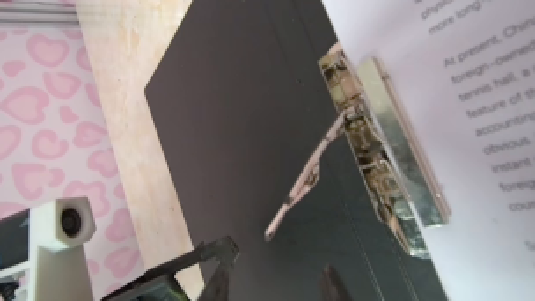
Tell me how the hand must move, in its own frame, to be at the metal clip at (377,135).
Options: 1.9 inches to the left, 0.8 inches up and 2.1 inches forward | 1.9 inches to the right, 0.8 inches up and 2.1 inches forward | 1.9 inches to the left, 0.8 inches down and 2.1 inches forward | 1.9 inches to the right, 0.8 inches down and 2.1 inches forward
1.9 inches to the right, 0.8 inches up and 2.1 inches forward
